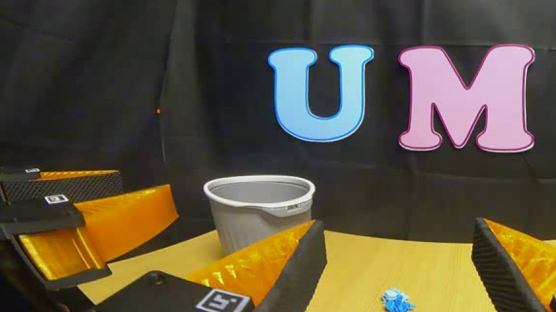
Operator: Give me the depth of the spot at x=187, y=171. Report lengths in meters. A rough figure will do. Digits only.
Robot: 1.14
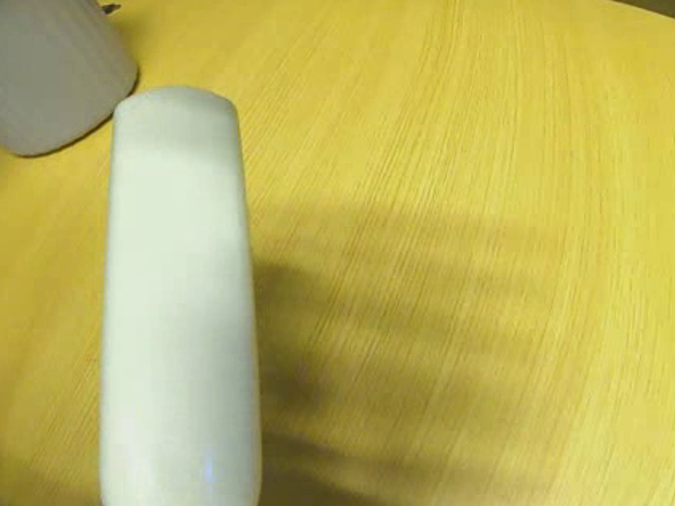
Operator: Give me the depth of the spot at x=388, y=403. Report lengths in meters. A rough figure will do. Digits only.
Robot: 0.26
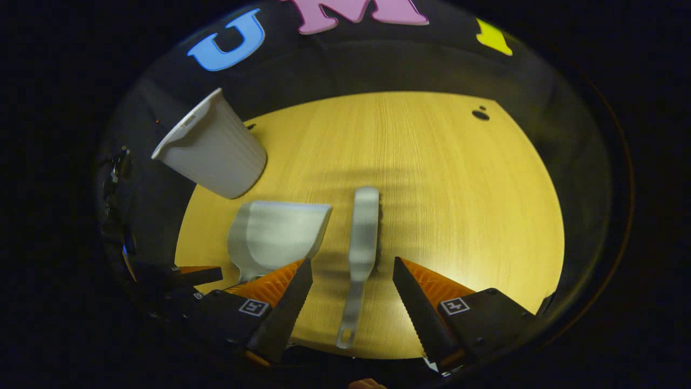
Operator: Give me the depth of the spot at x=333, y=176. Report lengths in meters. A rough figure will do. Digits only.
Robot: 0.30
